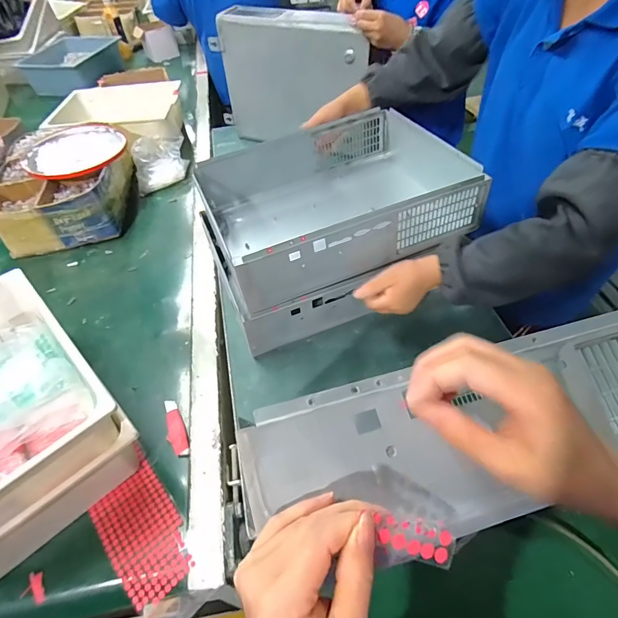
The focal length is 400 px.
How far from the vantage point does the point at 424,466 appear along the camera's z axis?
0.266 m

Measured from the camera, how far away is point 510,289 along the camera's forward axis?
57.4 cm

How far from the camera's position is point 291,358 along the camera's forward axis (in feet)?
2.244

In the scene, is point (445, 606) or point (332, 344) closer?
point (332, 344)

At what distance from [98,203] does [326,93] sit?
2.030ft

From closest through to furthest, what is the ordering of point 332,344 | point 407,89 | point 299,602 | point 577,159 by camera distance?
1. point 299,602
2. point 577,159
3. point 332,344
4. point 407,89

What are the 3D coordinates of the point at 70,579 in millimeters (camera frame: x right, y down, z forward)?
(-309, 350, 513)

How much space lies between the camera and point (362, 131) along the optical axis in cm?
82.9

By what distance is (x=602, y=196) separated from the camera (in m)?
0.484

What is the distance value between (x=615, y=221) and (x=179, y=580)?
70.6 centimetres

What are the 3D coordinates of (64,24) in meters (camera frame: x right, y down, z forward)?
(-1.000, -1.163, 1.619)

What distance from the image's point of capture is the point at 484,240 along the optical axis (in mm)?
574

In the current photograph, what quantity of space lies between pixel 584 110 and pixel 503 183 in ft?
0.753

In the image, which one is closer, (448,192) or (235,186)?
(448,192)

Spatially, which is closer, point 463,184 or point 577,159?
point 577,159

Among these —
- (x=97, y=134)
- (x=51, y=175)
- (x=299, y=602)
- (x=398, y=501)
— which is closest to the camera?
(x=299, y=602)

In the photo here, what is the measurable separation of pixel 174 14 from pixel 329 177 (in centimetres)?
107.4

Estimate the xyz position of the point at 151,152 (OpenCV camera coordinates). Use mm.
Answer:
(-423, -420, 1067)

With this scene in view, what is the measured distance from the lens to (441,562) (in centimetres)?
23.1

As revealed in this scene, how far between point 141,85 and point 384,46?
814 millimetres

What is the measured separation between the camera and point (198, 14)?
1.338 m

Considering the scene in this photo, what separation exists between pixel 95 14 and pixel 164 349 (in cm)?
173.1

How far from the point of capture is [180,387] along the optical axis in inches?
26.14
